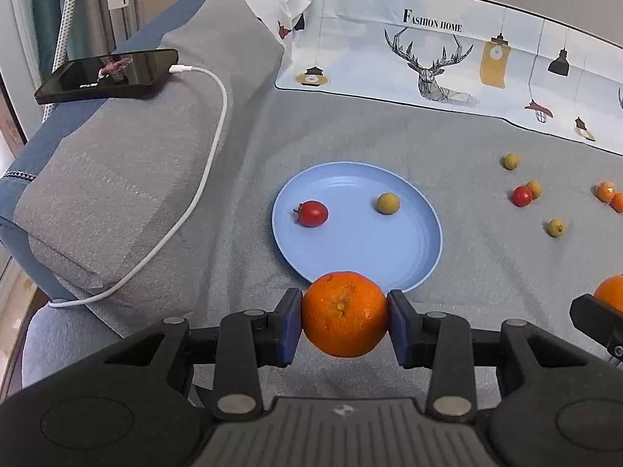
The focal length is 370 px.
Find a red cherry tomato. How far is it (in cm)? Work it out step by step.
Location: (312, 213)
Endpoints: (296, 214), (328, 214)
Span in the image = 328 - 296 = 32 px
True span ≈ 3.6 cm
Distance from the camera = focal length · true span / span in the image = 370 · 3.6 / 32 = 41.6 cm
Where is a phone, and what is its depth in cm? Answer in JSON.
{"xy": [108, 75], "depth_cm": 28.9}
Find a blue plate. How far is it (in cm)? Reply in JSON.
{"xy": [357, 247], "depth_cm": 41.8}
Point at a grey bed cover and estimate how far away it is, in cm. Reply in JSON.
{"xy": [480, 274], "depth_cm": 42.4}
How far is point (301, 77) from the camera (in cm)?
65.4
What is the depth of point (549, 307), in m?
0.401
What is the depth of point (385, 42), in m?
0.707
